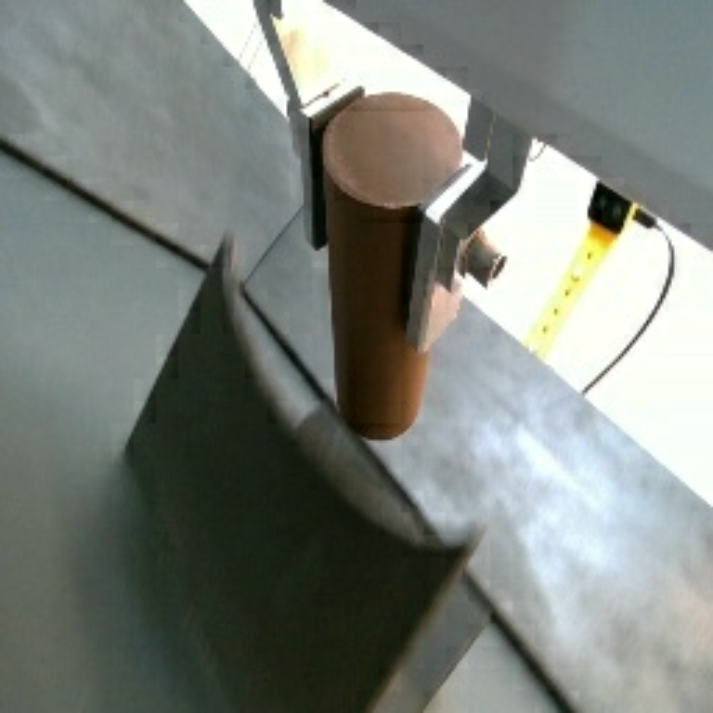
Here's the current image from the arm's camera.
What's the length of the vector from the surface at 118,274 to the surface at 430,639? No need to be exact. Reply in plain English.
A string stretched from the surface at 118,274 to the surface at 430,639 would measure 10 in.
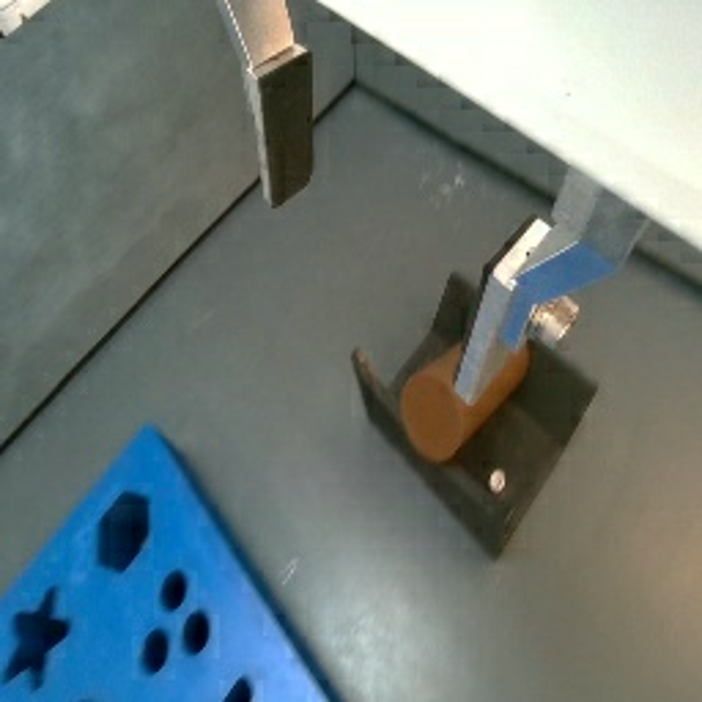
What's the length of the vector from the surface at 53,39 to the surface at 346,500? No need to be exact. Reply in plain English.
A string stretched from the surface at 53,39 to the surface at 346,500 would measure 16 in.
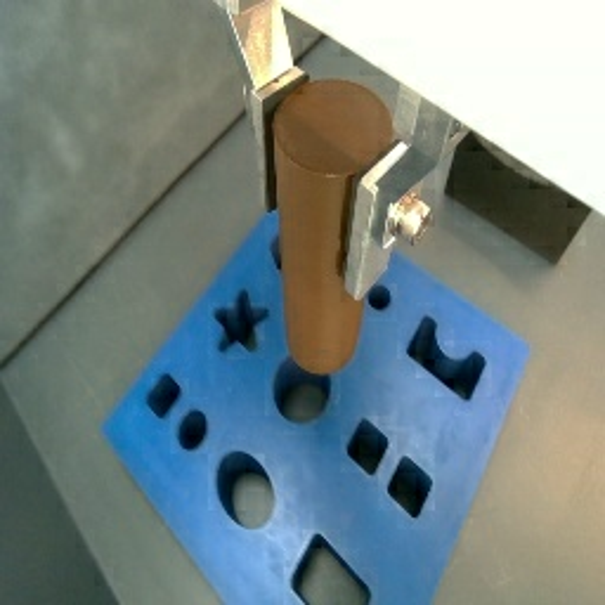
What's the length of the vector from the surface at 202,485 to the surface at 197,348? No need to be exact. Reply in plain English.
A string stretched from the surface at 202,485 to the surface at 197,348 would measure 3 in.
